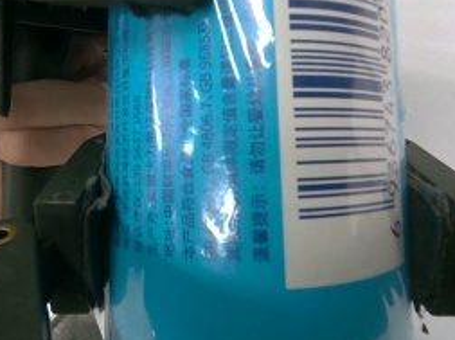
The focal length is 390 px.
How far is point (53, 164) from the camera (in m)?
0.153
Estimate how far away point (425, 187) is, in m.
0.074
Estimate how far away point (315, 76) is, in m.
0.063
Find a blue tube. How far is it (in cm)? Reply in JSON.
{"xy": [256, 150], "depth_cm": 6.2}
